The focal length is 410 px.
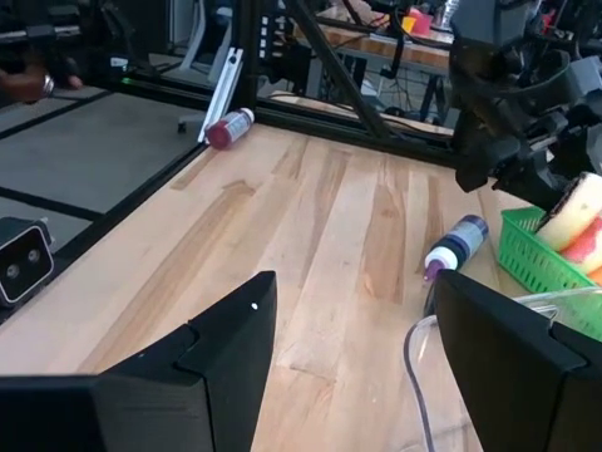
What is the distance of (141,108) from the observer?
9.328 feet

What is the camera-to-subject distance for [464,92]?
1.329 feet

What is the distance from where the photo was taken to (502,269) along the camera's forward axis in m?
0.413

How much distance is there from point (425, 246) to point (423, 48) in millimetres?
1240

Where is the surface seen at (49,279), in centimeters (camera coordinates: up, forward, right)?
(-4.1, 32.7, -19.5)

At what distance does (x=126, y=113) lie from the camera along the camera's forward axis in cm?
272.8

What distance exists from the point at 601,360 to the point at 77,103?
3.203 m

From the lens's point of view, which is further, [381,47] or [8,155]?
[8,155]

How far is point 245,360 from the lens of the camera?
0.078m

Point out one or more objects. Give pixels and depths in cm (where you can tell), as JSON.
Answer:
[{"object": "basket", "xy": [567, 295]}, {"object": "doughnut", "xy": [573, 206], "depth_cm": 33.8}]

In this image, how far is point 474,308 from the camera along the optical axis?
0.081m

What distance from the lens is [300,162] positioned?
0.561m

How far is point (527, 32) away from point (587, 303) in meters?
0.239

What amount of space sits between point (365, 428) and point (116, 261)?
9.57 inches

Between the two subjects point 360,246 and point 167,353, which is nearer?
point 167,353

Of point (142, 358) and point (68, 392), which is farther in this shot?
point (142, 358)

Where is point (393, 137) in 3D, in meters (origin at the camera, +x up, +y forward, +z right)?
(0.136, 0.620, 0.143)

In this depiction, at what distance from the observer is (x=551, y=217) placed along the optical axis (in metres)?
0.348
